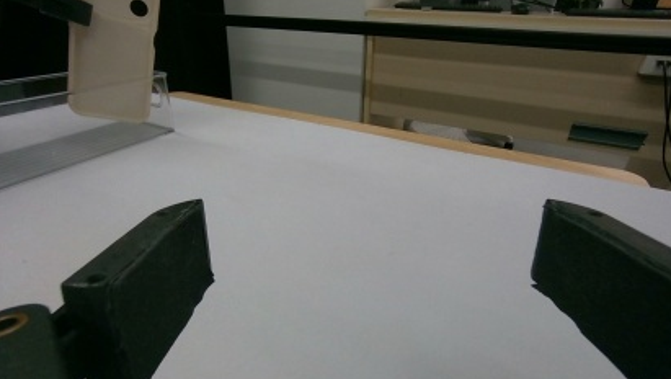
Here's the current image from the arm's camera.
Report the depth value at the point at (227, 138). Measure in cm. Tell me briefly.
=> 44.6 centimeters, roughly.
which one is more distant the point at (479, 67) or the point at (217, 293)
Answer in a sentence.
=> The point at (479, 67) is further.
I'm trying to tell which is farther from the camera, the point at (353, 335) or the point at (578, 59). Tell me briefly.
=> Farther: the point at (578, 59)
